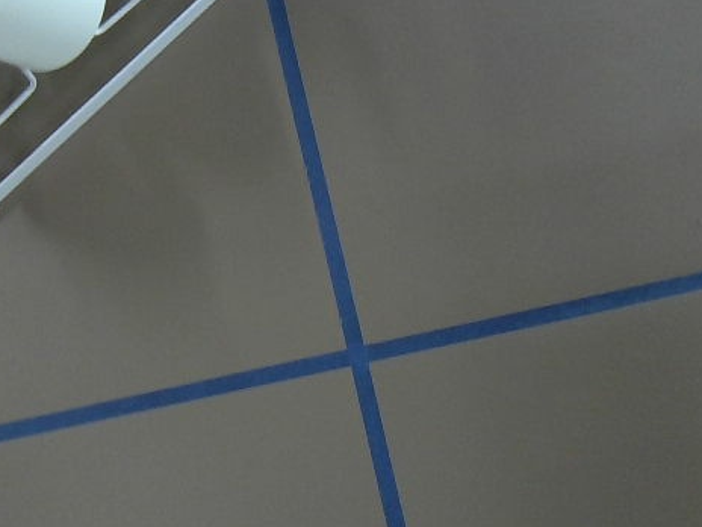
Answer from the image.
The z-distance from the camera to the spot at 556,435 is 15.4 inches.
The z-distance from the camera to the spot at 303,100 is 15.8 inches.
The z-distance from the camera to the spot at 297,368 is 15.3 inches.
The z-distance from the camera to the spot at 124,344 is 15.2 inches.
The z-distance from the camera to the spot at 592,350 is 15.6 inches.
The z-distance from the camera to the spot at 132,97 is 15.6 inches.
